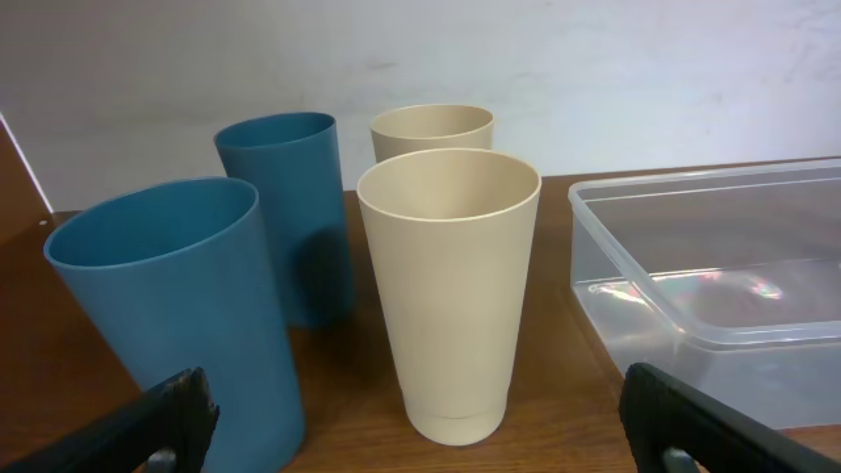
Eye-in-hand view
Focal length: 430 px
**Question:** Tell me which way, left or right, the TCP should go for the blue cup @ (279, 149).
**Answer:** left

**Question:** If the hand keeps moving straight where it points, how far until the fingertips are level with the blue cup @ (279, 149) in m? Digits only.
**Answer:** 0.21

